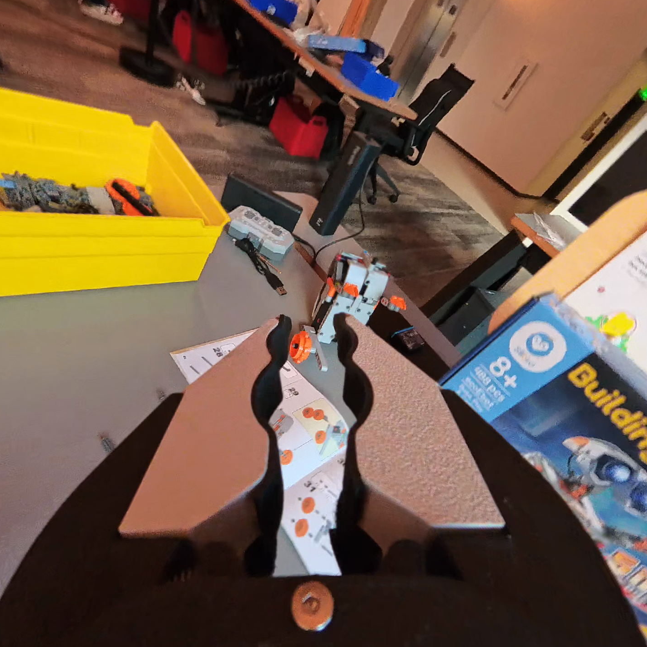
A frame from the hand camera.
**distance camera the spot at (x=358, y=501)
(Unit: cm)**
6.9 cm

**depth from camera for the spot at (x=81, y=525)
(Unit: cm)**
6.1 cm

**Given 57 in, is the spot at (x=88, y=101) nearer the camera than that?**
no

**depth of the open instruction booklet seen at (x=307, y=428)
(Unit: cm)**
37.6 cm

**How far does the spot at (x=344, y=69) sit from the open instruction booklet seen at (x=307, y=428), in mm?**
2359 mm

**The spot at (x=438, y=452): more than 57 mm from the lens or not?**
yes

